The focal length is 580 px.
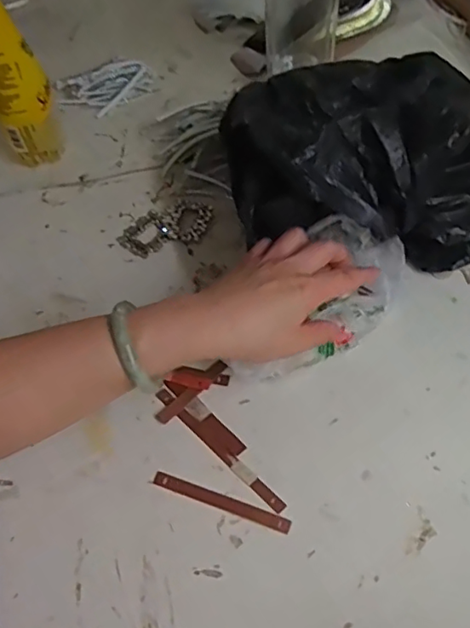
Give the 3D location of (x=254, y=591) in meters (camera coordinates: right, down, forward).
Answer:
(0.013, 0.194, 0.406)

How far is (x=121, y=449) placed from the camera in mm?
465

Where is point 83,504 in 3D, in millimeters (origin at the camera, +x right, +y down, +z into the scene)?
(-117, 146, 444)

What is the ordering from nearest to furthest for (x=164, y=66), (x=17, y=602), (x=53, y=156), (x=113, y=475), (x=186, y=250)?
1. (x=17, y=602)
2. (x=113, y=475)
3. (x=186, y=250)
4. (x=53, y=156)
5. (x=164, y=66)

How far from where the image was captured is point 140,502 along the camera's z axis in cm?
44.3

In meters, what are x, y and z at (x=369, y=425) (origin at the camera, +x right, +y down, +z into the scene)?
(0.108, 0.090, 0.469)

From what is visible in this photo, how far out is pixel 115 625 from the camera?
1.298ft

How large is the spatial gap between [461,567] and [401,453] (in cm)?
8.8

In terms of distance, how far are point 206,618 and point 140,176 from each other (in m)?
0.448

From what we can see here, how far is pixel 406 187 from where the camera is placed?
0.480 meters

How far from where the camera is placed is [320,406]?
47.7 centimetres

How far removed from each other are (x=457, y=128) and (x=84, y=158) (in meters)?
0.404

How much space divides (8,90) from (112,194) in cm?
14.3

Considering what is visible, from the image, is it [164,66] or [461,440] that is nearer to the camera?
[461,440]

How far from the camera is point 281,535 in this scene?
427mm

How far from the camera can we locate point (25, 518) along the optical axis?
1.439ft

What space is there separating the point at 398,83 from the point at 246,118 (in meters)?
0.203

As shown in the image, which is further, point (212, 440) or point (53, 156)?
point (53, 156)

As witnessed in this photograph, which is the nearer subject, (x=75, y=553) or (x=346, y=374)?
(x=75, y=553)

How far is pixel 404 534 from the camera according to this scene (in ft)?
1.383

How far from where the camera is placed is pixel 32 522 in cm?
43.7

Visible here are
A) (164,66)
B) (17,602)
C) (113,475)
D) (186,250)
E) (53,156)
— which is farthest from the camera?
(164,66)

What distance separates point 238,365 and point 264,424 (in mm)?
55
